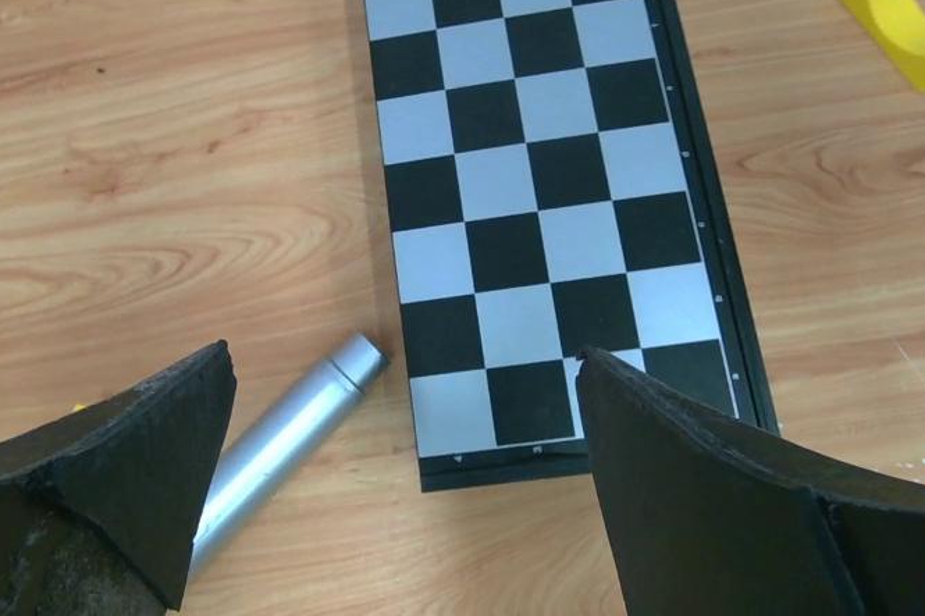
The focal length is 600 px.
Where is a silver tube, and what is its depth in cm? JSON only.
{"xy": [290, 442], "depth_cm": 28.9}
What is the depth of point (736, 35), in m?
0.340
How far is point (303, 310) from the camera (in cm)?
33.0
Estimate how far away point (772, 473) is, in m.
0.076
